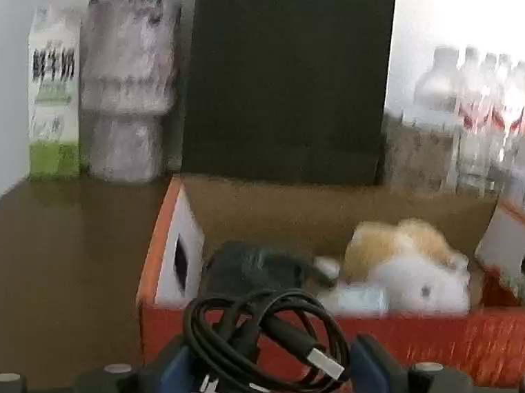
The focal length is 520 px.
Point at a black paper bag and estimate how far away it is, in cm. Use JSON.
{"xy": [285, 92], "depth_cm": 63.9}
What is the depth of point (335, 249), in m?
0.503
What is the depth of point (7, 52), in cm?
70.1
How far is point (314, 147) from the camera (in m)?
0.663
